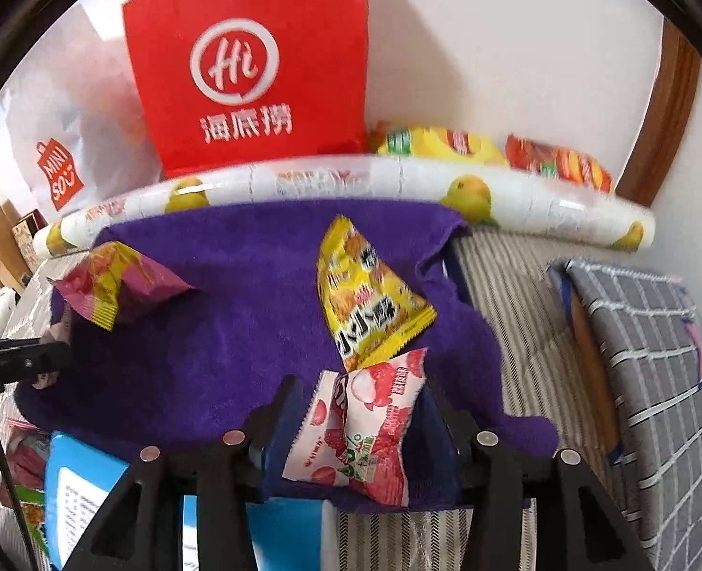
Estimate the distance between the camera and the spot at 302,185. 22.6 centimetres
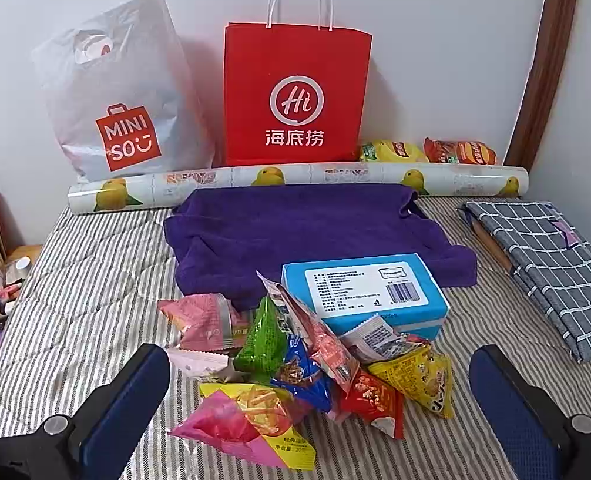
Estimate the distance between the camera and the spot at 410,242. 50.2 centimetres
